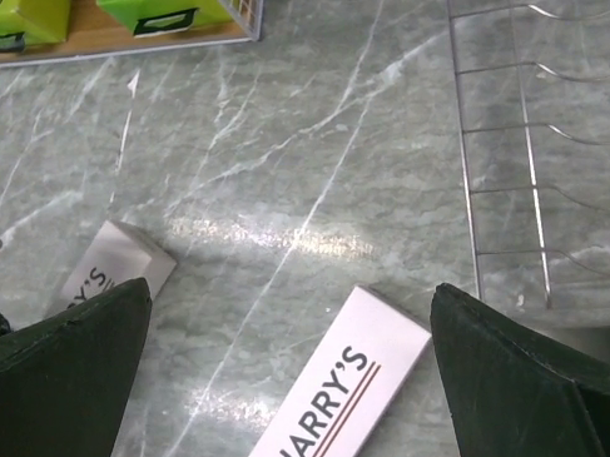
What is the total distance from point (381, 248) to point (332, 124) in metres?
0.103

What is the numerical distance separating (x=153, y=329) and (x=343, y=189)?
0.192m

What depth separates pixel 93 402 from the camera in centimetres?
11.2

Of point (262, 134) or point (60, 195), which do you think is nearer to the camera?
point (262, 134)

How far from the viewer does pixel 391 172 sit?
1.171ft

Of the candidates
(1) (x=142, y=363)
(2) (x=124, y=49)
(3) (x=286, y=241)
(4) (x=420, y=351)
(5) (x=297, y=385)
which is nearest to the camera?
(4) (x=420, y=351)

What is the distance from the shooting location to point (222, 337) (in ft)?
1.247

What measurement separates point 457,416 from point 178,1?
36.1cm

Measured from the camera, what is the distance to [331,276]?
14.16 inches

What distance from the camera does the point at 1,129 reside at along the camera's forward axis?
49.1 centimetres

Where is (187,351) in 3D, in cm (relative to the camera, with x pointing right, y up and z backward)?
(-9.3, -9.7, -38.8)

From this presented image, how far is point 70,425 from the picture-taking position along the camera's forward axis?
0.101 m

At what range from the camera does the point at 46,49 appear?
46.7cm

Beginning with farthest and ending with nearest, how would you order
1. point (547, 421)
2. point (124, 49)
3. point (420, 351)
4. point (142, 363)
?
point (124, 49) → point (142, 363) → point (420, 351) → point (547, 421)

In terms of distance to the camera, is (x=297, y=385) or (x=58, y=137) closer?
(x=297, y=385)

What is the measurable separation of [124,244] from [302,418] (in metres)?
0.198

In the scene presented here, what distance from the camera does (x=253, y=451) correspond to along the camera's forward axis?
324mm

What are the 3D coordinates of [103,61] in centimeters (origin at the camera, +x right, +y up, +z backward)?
(-18.9, 15.6, -46.0)

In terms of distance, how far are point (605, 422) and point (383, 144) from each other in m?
0.313

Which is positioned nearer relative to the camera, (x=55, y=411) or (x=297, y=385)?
(x=55, y=411)

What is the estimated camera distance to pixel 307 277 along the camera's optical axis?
0.365 m

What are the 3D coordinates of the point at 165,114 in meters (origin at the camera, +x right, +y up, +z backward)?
(-0.121, 0.099, -0.428)

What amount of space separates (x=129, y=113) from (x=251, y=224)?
0.532ft
